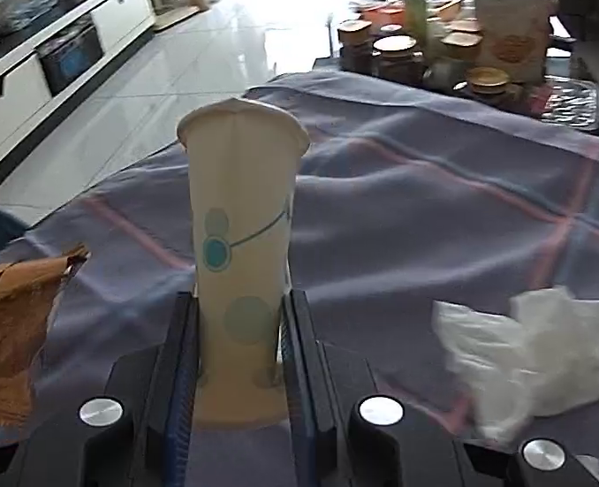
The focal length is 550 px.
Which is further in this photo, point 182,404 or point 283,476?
point 283,476

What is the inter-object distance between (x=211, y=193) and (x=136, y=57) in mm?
2809

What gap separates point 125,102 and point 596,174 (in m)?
2.21

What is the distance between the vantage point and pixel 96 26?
2.26 metres

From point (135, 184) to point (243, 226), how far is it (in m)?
0.26

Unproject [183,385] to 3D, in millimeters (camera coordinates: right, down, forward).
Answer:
(-21, 26, 96)

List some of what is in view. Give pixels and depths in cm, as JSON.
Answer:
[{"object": "squashed white paper cup", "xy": [239, 243], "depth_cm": 11.9}]

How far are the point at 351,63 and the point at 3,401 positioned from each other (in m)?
1.05

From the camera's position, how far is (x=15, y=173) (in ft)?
6.16

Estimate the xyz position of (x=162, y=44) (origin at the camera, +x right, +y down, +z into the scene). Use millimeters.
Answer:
(-739, -1073, 2738)

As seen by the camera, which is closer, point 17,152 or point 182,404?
point 182,404

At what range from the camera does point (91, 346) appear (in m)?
0.26

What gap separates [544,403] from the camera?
0.21m

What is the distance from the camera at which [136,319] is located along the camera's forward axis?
10.65 inches

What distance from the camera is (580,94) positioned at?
984 mm

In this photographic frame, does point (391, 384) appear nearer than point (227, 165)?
No

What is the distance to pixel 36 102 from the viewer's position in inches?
77.01

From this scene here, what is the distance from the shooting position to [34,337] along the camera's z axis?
0.598 feet
